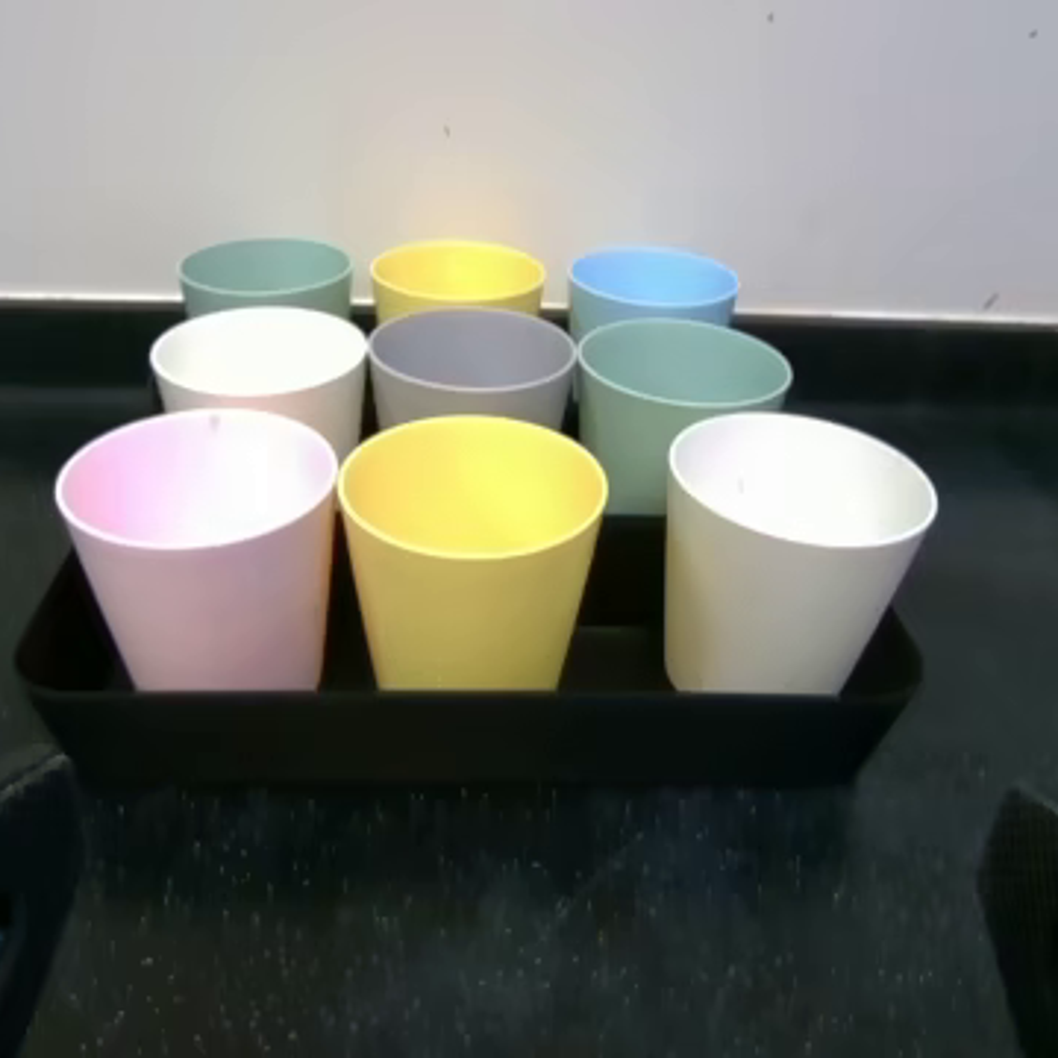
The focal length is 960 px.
Q: Can I get the width of the pink cup at (201, 548)? I need it in millimetres. No need to be exact. Format: JSON
A: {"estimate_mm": 64}
